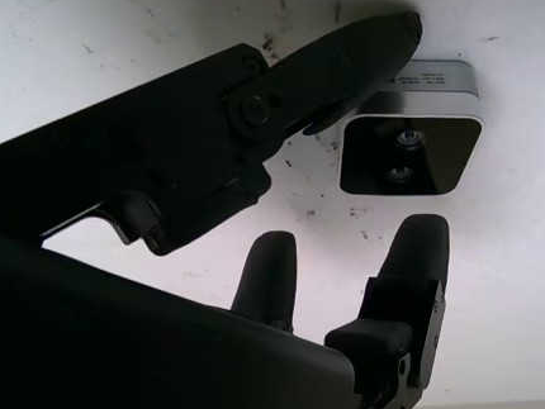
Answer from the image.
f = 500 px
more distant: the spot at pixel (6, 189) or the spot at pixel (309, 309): spot at pixel (309, 309)
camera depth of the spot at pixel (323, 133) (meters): 0.182
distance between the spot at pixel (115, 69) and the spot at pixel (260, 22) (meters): 0.050
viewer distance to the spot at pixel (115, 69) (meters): 0.163
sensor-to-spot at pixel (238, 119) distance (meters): 0.091
